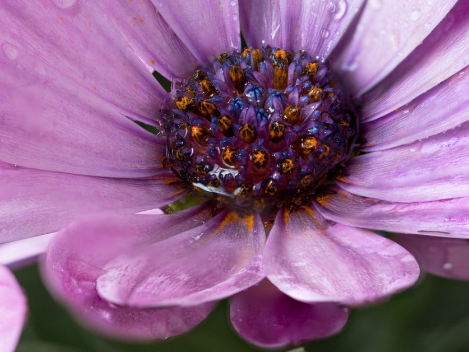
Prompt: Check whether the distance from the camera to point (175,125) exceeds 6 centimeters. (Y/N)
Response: Y

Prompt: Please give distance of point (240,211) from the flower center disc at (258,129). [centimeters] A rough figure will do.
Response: ~1 centimeter

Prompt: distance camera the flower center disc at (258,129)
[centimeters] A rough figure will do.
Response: 11 centimeters, roughly.

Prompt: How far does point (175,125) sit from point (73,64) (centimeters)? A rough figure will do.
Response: Roughly 1 centimeter.

